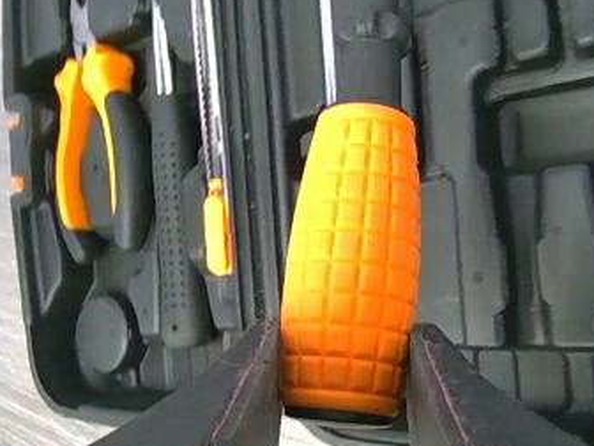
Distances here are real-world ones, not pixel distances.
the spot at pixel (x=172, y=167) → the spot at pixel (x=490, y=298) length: 146 millimeters
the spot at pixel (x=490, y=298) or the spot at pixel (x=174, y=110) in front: the spot at pixel (x=490, y=298)
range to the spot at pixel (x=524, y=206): 203 millimeters
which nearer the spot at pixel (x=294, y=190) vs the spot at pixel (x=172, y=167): the spot at pixel (x=294, y=190)
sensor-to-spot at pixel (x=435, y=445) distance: 79 millimeters
